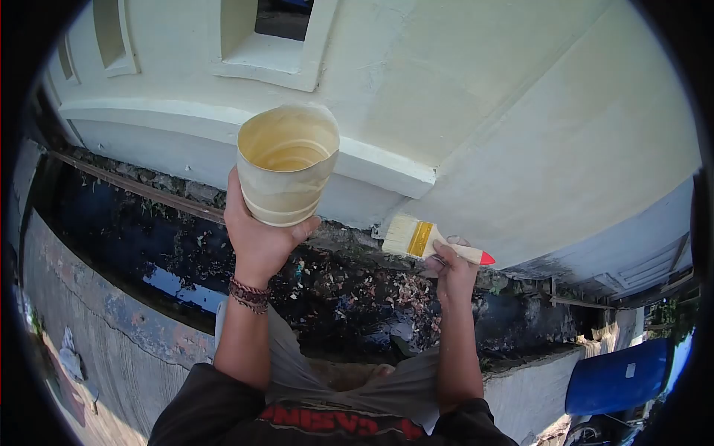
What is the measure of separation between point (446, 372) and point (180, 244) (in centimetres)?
108.9

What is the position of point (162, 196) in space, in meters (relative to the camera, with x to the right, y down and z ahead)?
(-0.624, -0.092, 0.521)

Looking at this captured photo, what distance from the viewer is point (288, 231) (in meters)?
0.228

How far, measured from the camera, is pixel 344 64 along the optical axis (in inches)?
10.99

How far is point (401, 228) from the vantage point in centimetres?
39.7

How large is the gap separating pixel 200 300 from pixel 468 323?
989mm

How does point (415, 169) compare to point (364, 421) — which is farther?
point (415, 169)

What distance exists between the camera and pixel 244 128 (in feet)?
0.497

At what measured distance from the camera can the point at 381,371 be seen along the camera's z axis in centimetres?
64.4

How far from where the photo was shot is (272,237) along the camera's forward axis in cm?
21.7

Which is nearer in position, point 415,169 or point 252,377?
point 252,377

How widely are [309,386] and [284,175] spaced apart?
390mm

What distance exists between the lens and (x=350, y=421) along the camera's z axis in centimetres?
20.4

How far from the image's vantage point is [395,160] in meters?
0.445

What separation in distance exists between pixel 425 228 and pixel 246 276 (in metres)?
0.290

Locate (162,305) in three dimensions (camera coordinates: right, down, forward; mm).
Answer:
(-672, 271, 528)

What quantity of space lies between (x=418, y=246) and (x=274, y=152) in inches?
10.67

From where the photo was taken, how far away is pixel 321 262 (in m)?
1.005

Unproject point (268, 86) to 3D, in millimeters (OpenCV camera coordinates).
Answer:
(-157, -242, 322)

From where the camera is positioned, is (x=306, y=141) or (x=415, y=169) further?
(x=415, y=169)

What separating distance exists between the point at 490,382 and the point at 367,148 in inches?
42.18
